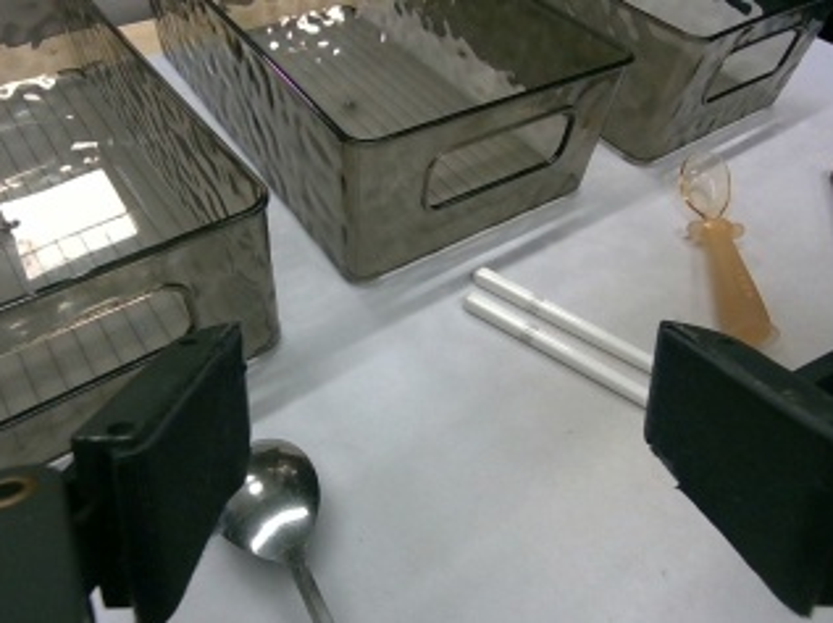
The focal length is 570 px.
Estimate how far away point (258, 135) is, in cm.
28.0
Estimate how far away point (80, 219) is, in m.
0.271
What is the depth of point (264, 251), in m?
0.192
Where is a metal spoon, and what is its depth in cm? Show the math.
Location: (266, 519)
Edges: (231, 542), (312, 533)
Apparent span = √((312 - 231)² + (542 - 533)²) = 81 px
True span ≈ 2.5 cm
Depth = focal length · true span / apparent span = 570 · 2.5 / 81 = 17.6 cm
